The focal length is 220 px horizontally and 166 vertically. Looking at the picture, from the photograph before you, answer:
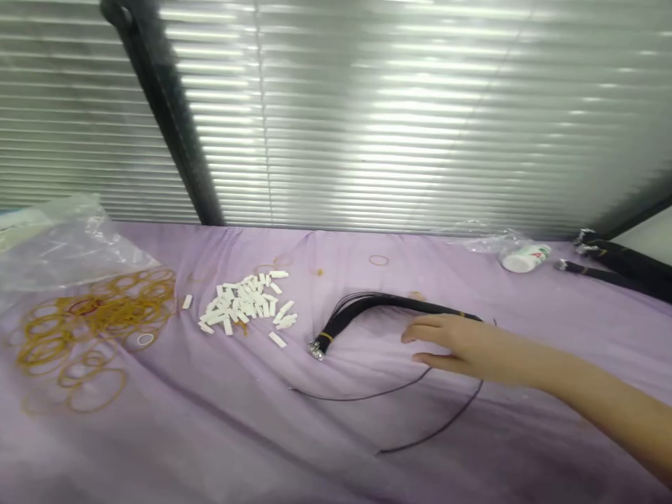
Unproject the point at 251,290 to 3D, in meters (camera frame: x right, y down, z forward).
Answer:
(-0.153, 0.094, 0.384)

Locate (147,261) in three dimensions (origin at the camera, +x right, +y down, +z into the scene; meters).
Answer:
(-0.371, 0.025, 0.391)

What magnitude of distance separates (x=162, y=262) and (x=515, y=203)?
0.827m

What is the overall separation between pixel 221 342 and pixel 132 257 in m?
0.301

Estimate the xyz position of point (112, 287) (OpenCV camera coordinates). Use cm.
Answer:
(-39.9, 8.6, 34.9)

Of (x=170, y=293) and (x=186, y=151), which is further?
(x=186, y=151)

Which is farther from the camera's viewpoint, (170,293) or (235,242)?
(235,242)

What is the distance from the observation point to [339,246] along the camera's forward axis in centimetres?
53.3

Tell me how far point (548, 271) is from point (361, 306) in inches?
18.82

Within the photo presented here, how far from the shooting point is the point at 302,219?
580mm

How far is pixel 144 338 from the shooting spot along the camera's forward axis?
0.290 meters

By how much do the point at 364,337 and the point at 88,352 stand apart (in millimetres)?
390

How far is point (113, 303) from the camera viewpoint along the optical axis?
32.3 cm

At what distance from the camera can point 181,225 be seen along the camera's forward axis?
1.743 feet

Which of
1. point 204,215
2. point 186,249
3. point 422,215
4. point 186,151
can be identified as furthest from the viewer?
point 422,215

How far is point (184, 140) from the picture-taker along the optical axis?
38.5 centimetres

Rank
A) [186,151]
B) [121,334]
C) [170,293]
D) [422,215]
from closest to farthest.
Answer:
[121,334], [170,293], [186,151], [422,215]

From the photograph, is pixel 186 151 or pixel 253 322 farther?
pixel 186 151

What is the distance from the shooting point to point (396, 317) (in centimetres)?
38.1

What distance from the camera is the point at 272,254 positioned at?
47.7 cm

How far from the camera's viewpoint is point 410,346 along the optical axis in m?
0.340

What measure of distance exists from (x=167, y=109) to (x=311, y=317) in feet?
1.712

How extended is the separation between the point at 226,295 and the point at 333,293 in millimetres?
191
